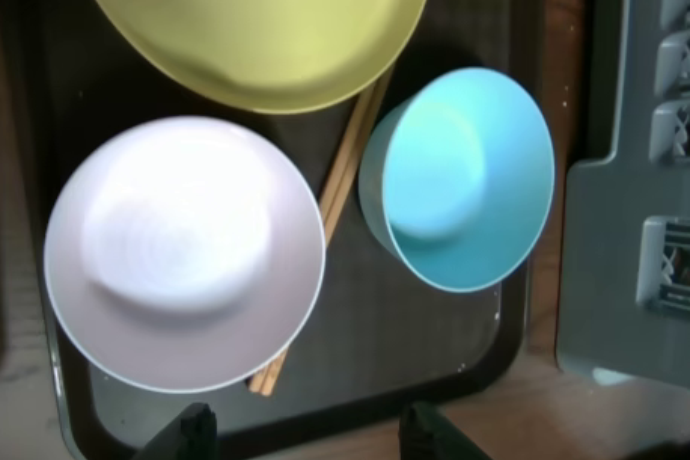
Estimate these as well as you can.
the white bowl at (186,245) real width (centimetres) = 11.9
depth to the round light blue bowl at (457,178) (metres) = 0.314
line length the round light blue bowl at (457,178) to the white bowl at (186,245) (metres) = 0.176
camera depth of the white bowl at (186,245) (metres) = 0.250
